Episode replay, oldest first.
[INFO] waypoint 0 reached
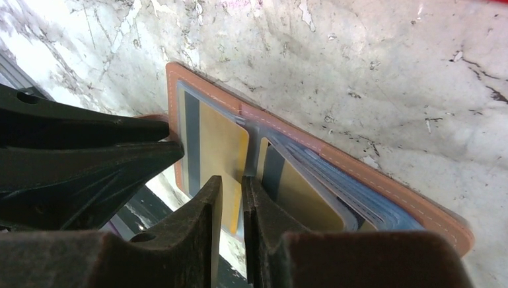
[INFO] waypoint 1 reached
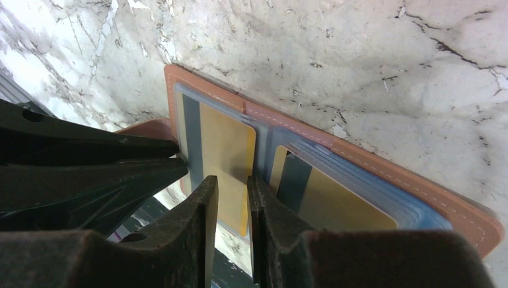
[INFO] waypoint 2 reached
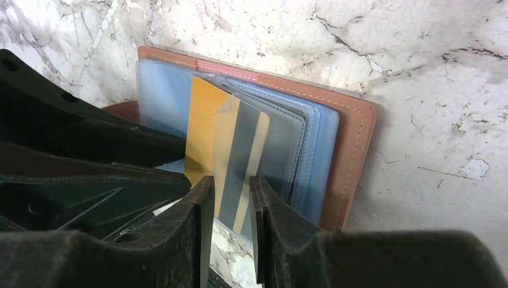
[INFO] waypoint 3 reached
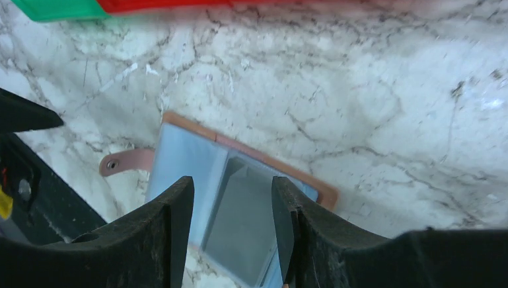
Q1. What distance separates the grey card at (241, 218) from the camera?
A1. Depth: 21.3 centimetres.

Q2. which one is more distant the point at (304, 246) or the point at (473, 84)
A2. The point at (473, 84) is deeper.

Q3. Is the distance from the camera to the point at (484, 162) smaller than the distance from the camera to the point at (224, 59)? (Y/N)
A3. Y

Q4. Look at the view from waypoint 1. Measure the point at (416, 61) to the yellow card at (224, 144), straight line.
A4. Around 9.6 centimetres, point to point.

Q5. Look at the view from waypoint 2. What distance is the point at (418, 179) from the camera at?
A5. It's about 11.1 centimetres away.

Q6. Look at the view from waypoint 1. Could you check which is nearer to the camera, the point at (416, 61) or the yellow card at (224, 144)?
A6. Pretty sure it's the point at (416, 61).

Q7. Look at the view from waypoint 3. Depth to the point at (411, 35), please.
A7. It's about 16.2 centimetres away.

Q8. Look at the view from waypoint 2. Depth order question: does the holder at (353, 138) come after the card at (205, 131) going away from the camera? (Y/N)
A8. N

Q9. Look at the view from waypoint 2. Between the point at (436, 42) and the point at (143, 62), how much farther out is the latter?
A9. Roughly 8.8 centimetres farther from the camera.

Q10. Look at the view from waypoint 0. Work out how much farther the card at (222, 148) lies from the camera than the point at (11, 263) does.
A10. I'd say 12.6 centimetres.

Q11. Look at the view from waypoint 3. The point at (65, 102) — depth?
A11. The depth is 32.5 centimetres.

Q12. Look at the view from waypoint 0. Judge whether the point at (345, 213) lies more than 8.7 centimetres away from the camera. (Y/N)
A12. Y

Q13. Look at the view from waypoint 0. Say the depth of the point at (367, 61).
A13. 9.4 centimetres or so.

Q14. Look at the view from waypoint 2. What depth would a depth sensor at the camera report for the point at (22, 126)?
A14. Maybe 15.8 centimetres.

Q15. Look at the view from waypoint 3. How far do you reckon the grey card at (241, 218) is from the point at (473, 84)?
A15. 16.3 centimetres or so.

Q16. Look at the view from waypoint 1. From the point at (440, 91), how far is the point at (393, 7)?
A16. Close to 2.8 centimetres.

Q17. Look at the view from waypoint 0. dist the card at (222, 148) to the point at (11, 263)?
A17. Straight line: 12.7 centimetres.

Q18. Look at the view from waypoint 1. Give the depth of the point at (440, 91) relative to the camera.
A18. Approximately 8.4 centimetres.

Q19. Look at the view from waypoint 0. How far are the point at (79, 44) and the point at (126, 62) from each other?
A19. Approximately 7.5 centimetres.

